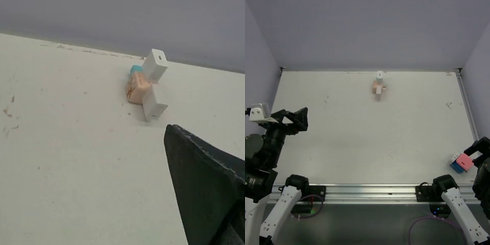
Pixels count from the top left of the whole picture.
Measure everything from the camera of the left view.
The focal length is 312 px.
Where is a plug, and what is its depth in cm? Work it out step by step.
Pixel: (155, 64)
Edge pixels: (147, 77), (163, 52)
Size in pixels = sqrt((163 - 147)**2 + (77 - 52)**2) = 30 px
Real size ~ 6.9 cm
Distance from the camera = focal length * real size / size in pixels = 312 * 6.9 / 30 = 71.8 cm
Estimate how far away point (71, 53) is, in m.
0.776
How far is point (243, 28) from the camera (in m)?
0.888
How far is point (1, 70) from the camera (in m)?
0.663
